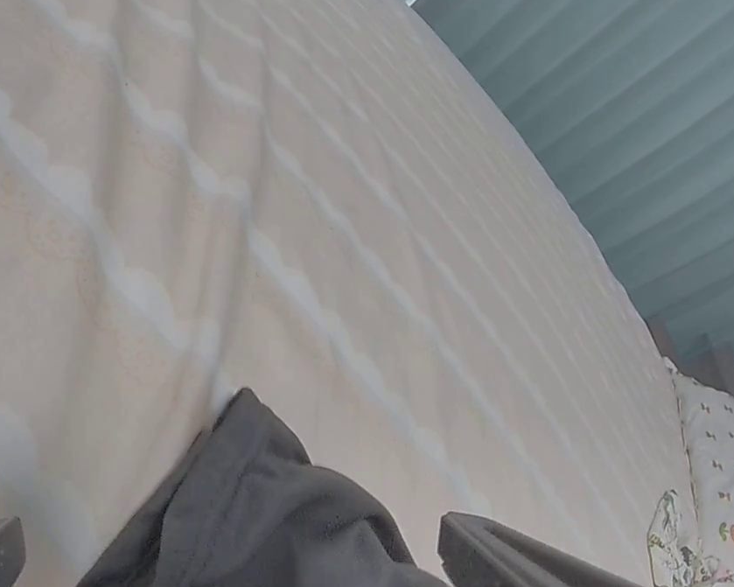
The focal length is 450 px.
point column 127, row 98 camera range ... 19.3 centimeters
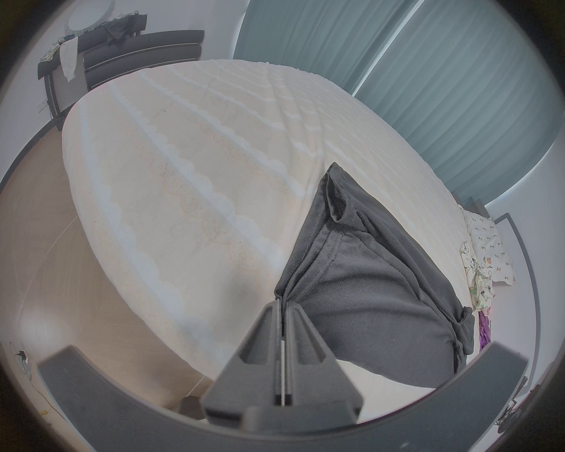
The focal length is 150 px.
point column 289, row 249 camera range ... 12.7 centimeters
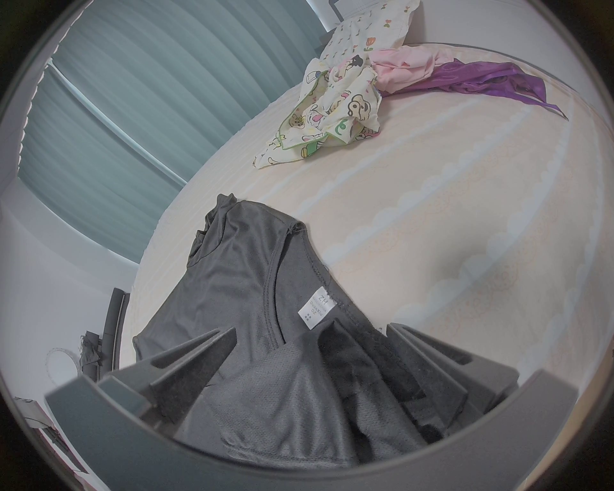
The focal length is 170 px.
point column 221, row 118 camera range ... 104.0 centimeters
